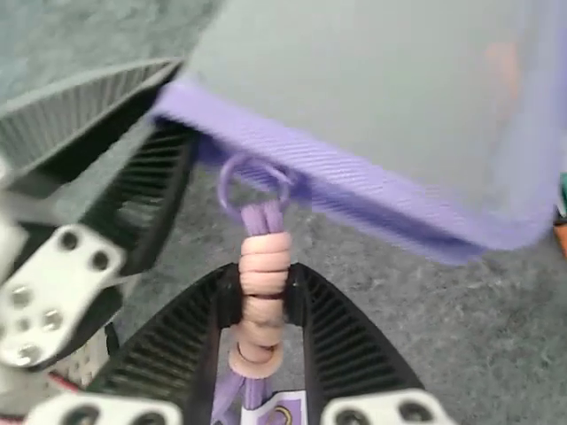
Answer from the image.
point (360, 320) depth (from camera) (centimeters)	10.1
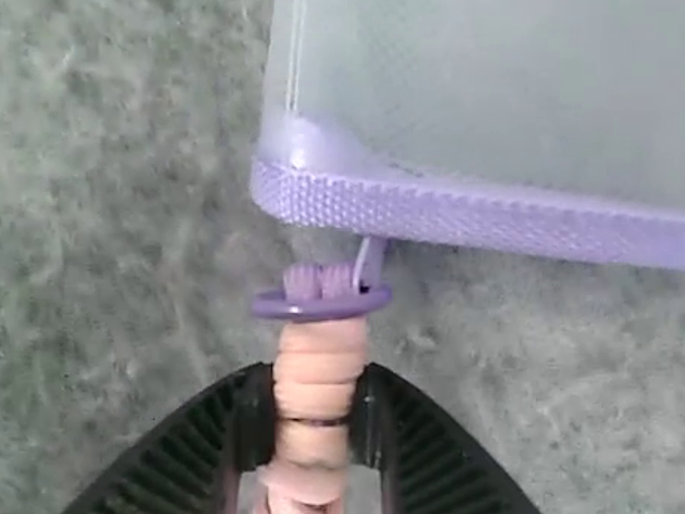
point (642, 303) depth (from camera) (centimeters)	16.0
